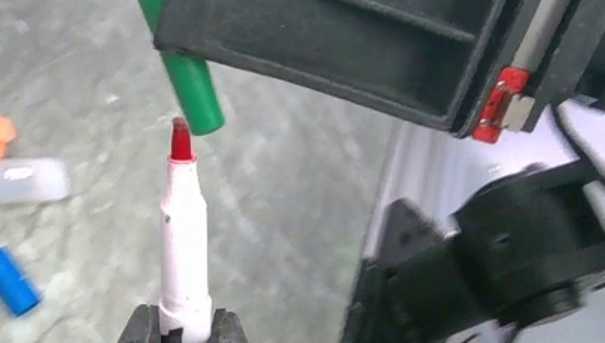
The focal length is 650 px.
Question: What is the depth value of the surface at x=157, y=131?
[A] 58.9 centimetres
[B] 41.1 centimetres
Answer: B

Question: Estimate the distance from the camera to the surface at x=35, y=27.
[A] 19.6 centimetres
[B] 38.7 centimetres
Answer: B

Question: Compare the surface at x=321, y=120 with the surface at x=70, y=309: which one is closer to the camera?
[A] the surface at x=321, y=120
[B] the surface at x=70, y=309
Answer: B

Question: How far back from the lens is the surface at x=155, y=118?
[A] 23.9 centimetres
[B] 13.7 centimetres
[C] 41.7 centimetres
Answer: C

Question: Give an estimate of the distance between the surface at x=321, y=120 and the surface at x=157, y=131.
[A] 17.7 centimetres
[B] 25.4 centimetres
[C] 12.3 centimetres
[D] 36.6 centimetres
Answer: A

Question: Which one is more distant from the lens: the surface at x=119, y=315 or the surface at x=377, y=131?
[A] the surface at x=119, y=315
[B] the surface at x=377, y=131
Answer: B

